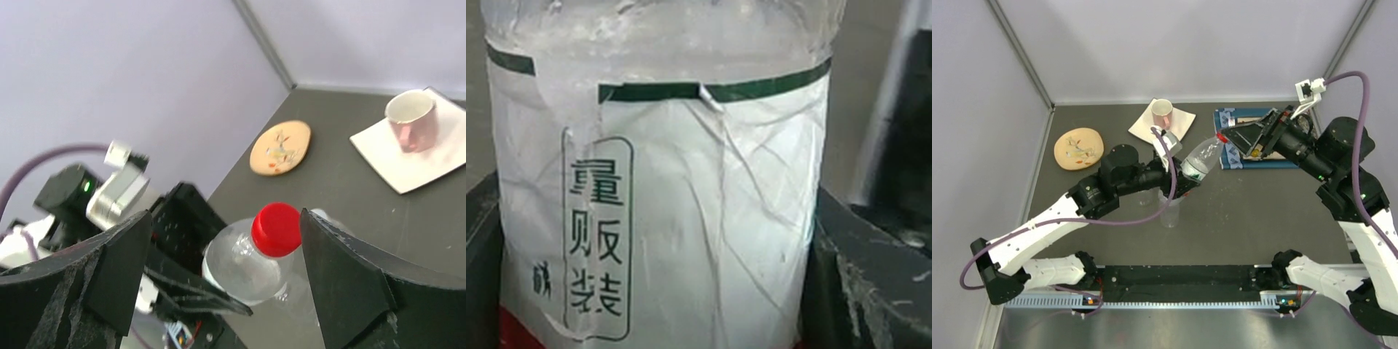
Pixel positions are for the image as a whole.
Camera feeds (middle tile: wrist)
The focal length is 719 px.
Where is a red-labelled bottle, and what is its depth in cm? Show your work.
Position in the image: (657, 191)
Edges: (488, 78), (830, 78)
Span in the image = 830 − 488 = 342 px
Physical span ≈ 4.2 cm
Distance = focal length × physical span ÷ span in the image = 719 × 4.2 ÷ 342 = 8.8 cm
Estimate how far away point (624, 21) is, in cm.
8.0
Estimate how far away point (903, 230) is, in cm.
49.9
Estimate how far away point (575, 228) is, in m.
0.082
